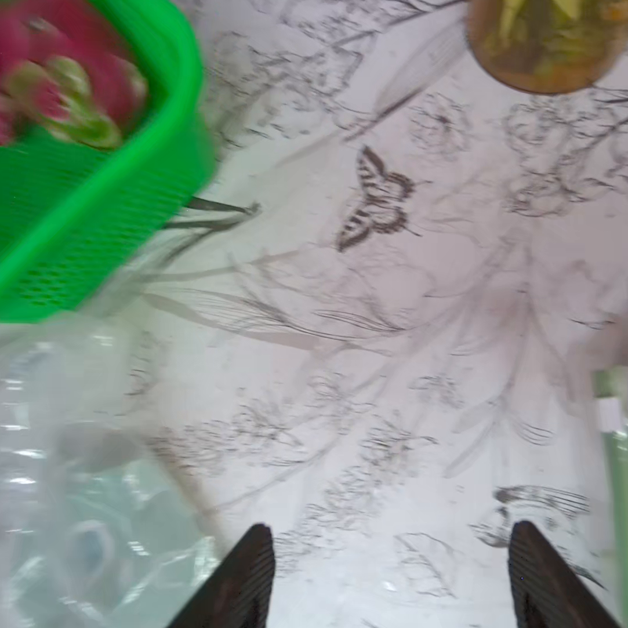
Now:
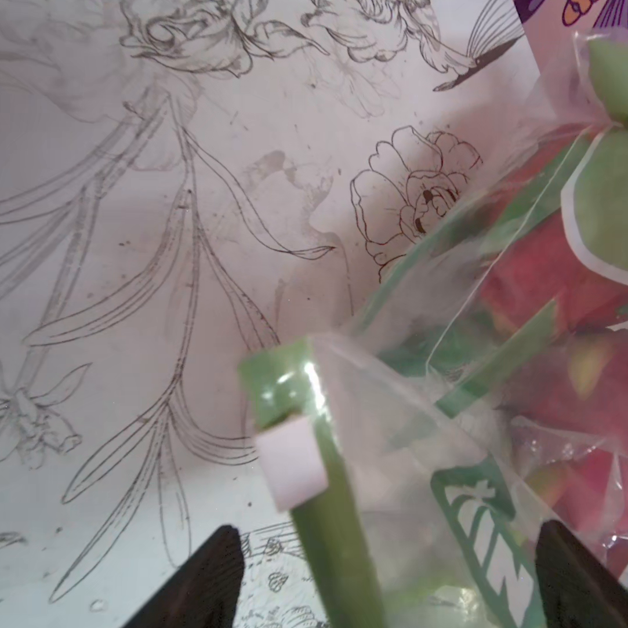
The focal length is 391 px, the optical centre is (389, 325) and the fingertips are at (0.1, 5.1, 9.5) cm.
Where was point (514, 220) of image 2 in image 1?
out of view
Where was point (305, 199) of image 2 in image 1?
[596, 289]
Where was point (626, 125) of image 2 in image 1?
out of view
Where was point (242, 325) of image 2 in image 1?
[547, 363]
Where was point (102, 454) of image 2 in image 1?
[472, 415]
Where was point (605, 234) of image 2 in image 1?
out of view
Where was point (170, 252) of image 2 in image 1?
[513, 316]
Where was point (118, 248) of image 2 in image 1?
[489, 312]
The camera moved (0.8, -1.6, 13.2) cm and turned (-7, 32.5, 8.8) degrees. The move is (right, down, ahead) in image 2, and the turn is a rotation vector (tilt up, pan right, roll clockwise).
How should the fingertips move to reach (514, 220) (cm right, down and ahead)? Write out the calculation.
Same point in image 1: out of view, so can't triangulate
Estimated depth ~ 16.0 cm
Right of the camera ~ 5.1 cm
Down from the camera ~ -4.0 cm
Offset = (right, down, depth) - fingertips = (5.1, -4.0, 16.0) - (0.1, 5.1, 9.5) = (5.0, -9.1, 6.5) cm
Would the fingertips close on that exact spot? no
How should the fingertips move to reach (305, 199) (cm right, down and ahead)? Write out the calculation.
Same point in image 1: (596, 289)
Lens distortion: small
Without the rotation = (596, 289) rotated by (7, -32.5, -8.8) degrees = (349, 234)
Parallax in x = 349 - 305 = 44 px
Pixels from centre = 349 - 389 = -40 px
Depth = (focal length * move right - pixels from centre * move ahead) / parallax = (391 * 0.8 - (-40) * 13.2) / 44 = (312.8 - (-528)) / 44 = 840.8 / 44 = 19.1 cm
Right of the camera ~ -4.1 cm
Down from the camera ~ -5.7 cm
Offset = (right, down, depth) - fingertips = (-4.1, -5.7, 19.1) - (0.1, 5.1, 9.5) = (-4.2, -10.8, 9.6) cm
Would the fingertips close on that exact spot? no
